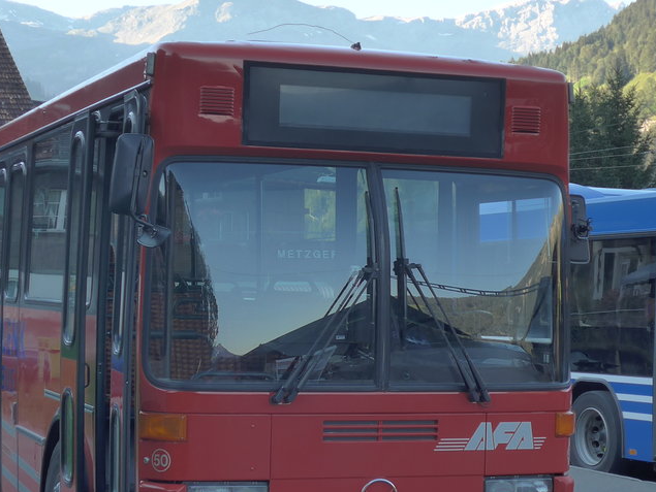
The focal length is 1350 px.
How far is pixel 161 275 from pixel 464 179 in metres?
1.61

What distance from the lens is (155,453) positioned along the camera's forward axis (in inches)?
243

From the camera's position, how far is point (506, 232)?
6.98 metres

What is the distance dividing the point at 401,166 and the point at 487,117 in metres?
0.59

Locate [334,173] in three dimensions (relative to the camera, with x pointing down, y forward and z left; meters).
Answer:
(-0.35, 6.55, -0.03)

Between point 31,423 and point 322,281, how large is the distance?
9.77ft

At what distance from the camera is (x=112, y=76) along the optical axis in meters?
7.15

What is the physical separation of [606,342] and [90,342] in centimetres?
869

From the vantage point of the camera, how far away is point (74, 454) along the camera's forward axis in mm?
7144

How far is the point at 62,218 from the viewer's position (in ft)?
26.0

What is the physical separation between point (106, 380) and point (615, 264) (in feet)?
29.2

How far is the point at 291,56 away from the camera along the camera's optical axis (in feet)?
21.7

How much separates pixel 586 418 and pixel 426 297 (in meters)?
8.94

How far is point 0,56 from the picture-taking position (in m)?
50.5

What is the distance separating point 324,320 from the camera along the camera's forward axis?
6363 mm

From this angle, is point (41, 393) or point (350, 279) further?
point (41, 393)

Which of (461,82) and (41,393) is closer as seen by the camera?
(461,82)

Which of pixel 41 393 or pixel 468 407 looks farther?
pixel 41 393

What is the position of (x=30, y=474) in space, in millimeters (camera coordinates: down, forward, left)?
(1453, 8509, 1885)

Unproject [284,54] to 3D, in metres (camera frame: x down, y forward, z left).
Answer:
(-0.93, 6.59, 0.21)

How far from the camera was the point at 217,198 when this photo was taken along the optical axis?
249 inches
